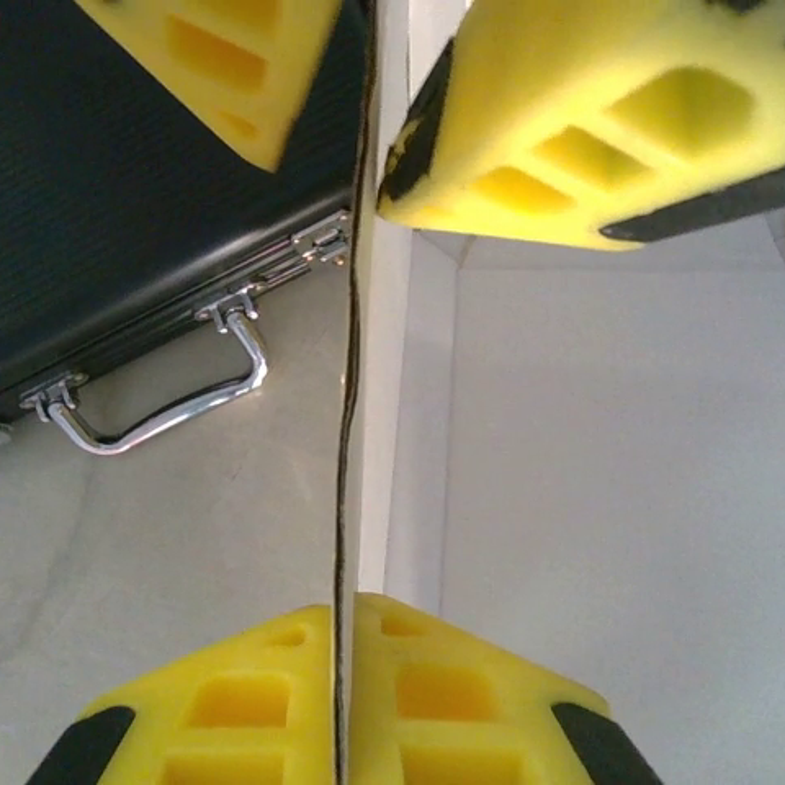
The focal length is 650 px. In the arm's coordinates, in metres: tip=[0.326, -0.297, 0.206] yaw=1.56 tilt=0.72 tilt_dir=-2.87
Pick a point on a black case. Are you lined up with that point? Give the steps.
Black case: at (35, 219)
Where the gripper would land if lowered vertically: (441, 577)
Offset right in the image ≈ -0.158 m
Offset up in the image ≈ 0.147 m
Image right, in the arm's axes = (cos(yaw), sin(yaw)) = (cos(1.56), sin(1.56)) = (0.011, 1.000)
Image up, in the arm's axes = (-sin(yaw), cos(yaw)) = (-1.000, 0.011)
Move = offset right * image right + offset up * image up = -0.158 * (0.011, 1.000) + 0.147 * (-1.000, 0.011) = (-0.149, -0.156) m
Target = tip + move = (0.326, -0.297) + (-0.149, -0.156) = (0.177, -0.453) m
Length of the move = sqrt((-0.149)^2 + (-0.156)^2) = 0.216 m
Lined up (within 0.02 m)? 0.216 >= 0.02, so no
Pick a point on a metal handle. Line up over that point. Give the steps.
Metal handle: at (56, 404)
Where the gripper would land if lowered vertically: (441, 577)
Offset right in the image ≈ -0.168 m
Offset up in the image ≈ 0.076 m
Image right, in the arm's axes = (cos(yaw), sin(yaw)) = (cos(1.56), sin(1.56)) = (0.011, 1.000)
Image up, in the arm's axes = (-sin(yaw), cos(yaw)) = (-1.000, 0.011)
Move = offset right * image right + offset up * image up = -0.168 * (0.011, 1.000) + 0.076 * (-1.000, 0.011) = (-0.078, -0.167) m
Target = tip + move = (0.326, -0.297) + (-0.078, -0.167) = (0.248, -0.464) m
Length of the move = sqrt((-0.078)^2 + (-0.167)^2) = 0.184 m
Already lined up (within 0.02 m)? 0.184 >= 0.02, so no
